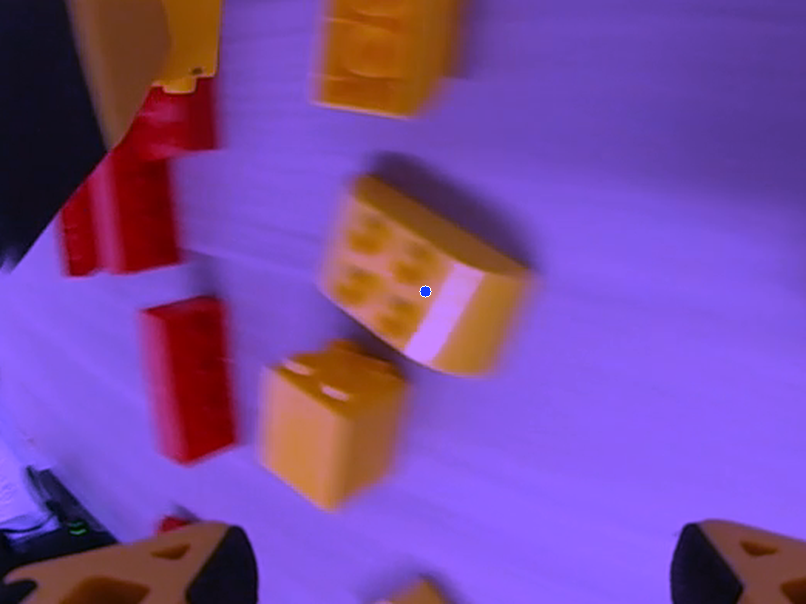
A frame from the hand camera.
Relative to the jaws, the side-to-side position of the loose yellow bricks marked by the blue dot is 1.5 centimetres left.
